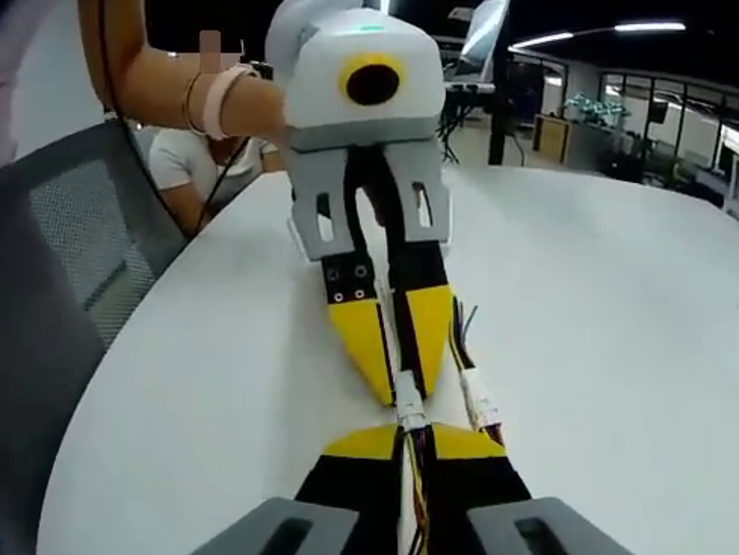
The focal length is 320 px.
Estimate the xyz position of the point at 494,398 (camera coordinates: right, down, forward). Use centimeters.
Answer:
(6.0, 5.9, 13.9)

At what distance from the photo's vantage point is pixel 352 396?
0.148 meters

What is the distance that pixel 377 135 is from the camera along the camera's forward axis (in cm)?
14.9

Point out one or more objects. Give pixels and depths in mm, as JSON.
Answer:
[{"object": "spare connector", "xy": [485, 410], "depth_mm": 129}]

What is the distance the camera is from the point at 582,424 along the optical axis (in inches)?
4.59

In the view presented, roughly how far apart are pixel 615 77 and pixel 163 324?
676.4 centimetres

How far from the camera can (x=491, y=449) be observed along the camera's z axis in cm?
8.1

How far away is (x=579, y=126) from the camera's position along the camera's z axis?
3.449 meters

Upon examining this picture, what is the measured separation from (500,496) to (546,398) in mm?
95

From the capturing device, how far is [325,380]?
0.158 metres

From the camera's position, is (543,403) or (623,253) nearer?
(543,403)

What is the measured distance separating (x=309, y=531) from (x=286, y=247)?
0.259 meters

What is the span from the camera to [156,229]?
28.6 cm

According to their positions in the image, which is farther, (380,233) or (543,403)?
(380,233)

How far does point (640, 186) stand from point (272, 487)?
0.850 metres

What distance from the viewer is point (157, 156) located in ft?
1.874

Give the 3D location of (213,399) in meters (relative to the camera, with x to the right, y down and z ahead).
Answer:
(-0.084, 0.063, 0.146)

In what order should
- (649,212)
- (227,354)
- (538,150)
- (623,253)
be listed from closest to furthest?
(227,354)
(623,253)
(649,212)
(538,150)
